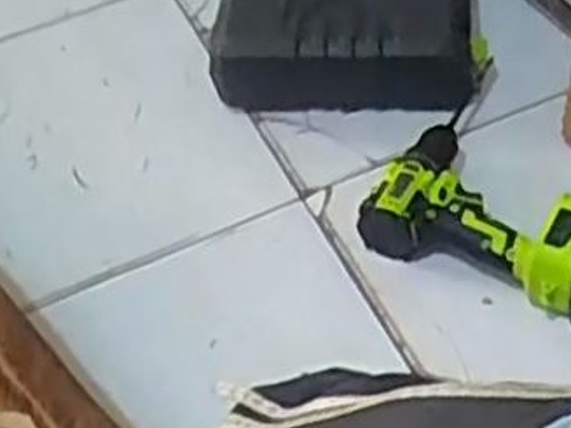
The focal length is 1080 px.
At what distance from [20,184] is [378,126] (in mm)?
350

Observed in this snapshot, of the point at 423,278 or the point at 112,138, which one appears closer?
the point at 423,278

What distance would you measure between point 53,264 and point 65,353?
0.326ft

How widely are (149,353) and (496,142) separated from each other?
38.8 centimetres

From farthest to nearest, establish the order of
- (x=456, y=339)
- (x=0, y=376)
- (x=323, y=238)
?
(x=323, y=238) > (x=456, y=339) > (x=0, y=376)

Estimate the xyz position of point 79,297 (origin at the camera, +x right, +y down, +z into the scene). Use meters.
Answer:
(-0.180, 0.073, 0.973)

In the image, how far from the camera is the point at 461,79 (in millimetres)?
1077

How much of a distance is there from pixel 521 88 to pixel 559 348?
1.502 ft

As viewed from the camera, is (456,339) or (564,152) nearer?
(456,339)

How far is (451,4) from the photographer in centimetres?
111.9

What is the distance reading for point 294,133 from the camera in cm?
109.3

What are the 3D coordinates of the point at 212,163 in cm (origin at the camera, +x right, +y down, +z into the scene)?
(-7.4, -5.2, 110.7)

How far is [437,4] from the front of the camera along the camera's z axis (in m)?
1.112

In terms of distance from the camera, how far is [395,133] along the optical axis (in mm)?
1062

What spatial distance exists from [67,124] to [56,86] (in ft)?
0.192

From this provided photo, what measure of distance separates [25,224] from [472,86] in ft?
1.495

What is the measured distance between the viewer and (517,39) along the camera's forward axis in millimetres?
1265

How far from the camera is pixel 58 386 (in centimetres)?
74.0

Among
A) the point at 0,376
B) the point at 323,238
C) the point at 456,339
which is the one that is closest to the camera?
the point at 0,376

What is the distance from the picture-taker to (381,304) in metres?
0.932

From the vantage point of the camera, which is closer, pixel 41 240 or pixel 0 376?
pixel 0 376

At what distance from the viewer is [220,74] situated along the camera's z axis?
106.3cm

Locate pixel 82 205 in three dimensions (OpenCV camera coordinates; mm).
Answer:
(-195, -9, 1070)
